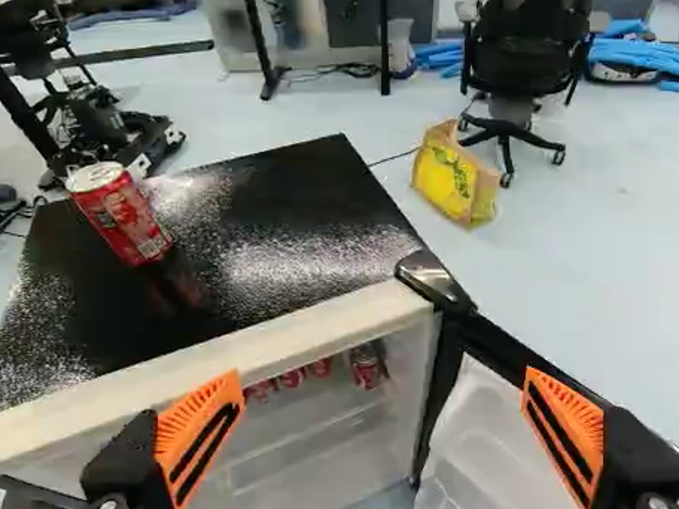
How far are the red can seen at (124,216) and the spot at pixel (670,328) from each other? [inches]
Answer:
Approximately 63.2 inches.
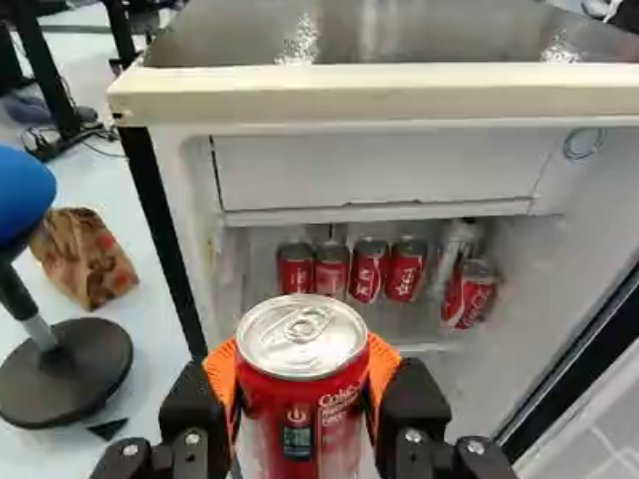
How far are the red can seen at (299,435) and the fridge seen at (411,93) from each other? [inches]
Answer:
Approximately 8.4 inches.
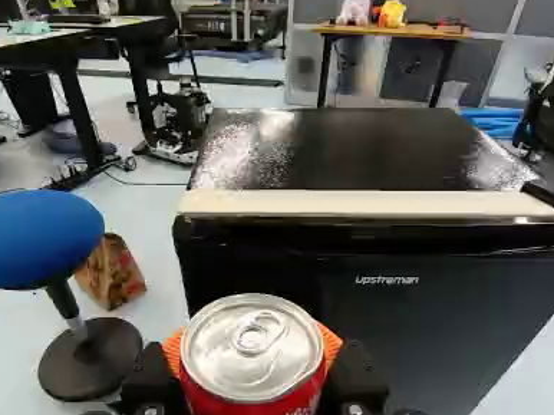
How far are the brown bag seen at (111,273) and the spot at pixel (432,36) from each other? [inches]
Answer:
Approximately 99.7 inches.
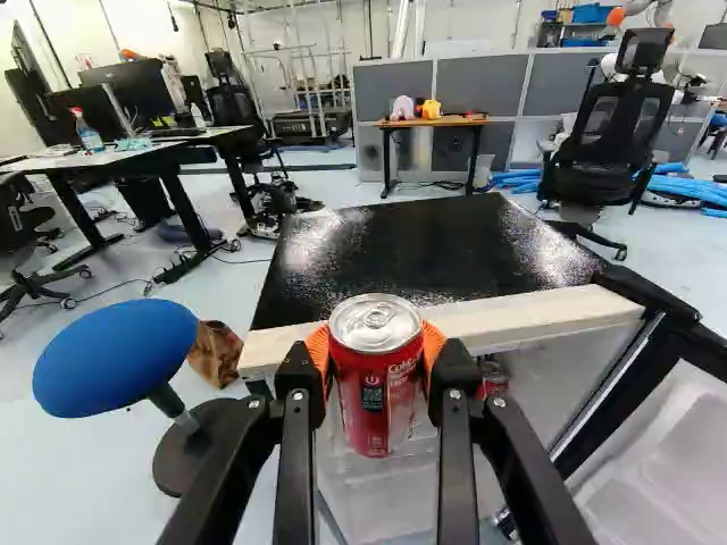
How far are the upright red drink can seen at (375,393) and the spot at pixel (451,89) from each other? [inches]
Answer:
Approximately 129.3 inches.
